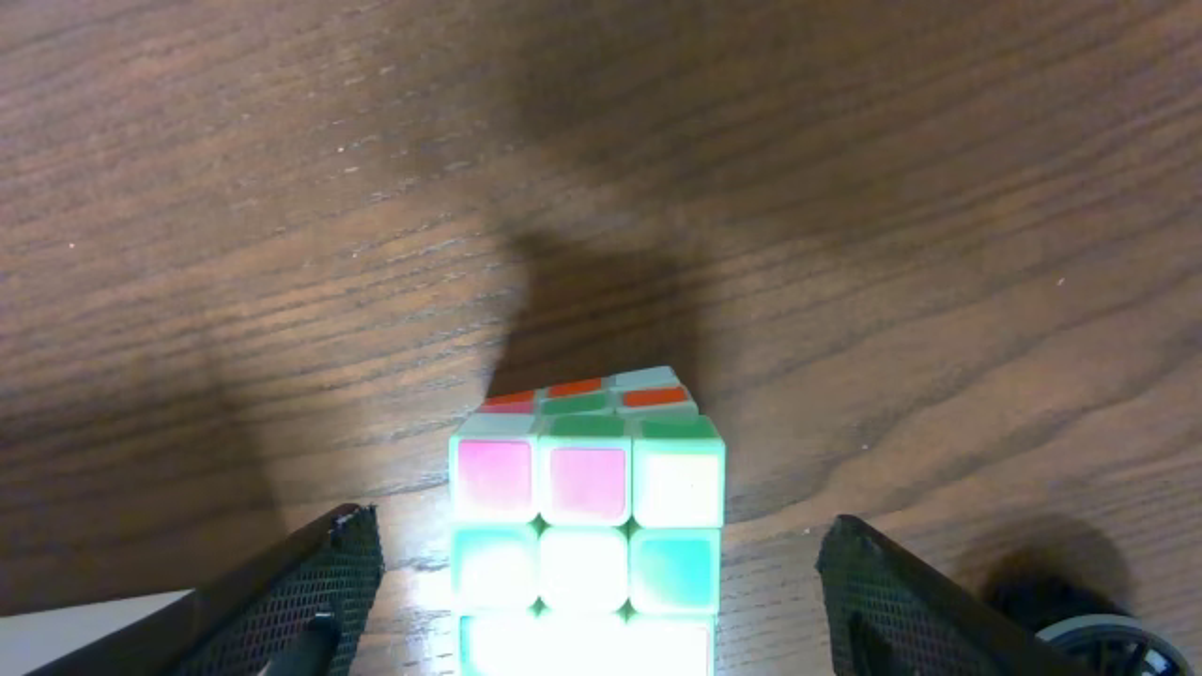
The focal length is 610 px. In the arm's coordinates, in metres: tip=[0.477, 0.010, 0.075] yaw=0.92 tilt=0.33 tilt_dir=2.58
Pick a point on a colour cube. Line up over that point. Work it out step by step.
Colour cube: pixel (586, 457)
Where the gripper would land: (599, 494)
Offset right in the picture: about -0.002 m
Offset up in the picture: about 0.007 m
Picture right, in the arm's axes = (cos(yaw), sin(yaw)) = (cos(0.92), sin(0.92)) = (0.606, 0.796)
Picture up, in the arm's axes = (-sin(yaw), cos(yaw)) = (-0.796, 0.606)
Move = offset right * picture right + offset up * picture up = -0.002 * (0.606, 0.796) + 0.007 * (-0.796, 0.606) = (-0.007, 0.003) m
Target = tip + move = (0.477, 0.010) + (-0.007, 0.003) = (0.470, 0.013) m
Distance to move = sqrt((-0.007)^2 + 0.003^2) = 0.008 m
Lined up already (within 0.02 m)? 0.008 < 0.02, so yes
